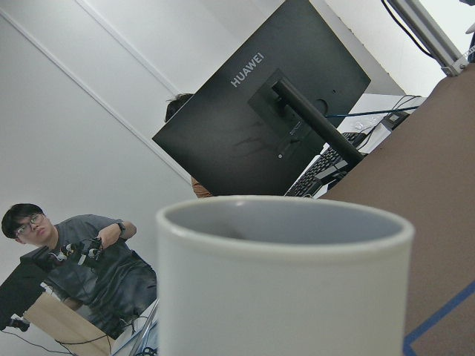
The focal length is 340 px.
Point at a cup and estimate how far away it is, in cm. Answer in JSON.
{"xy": [272, 276], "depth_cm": 9.3}
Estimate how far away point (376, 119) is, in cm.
104.5
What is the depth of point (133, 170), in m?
2.625
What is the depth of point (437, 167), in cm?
50.3
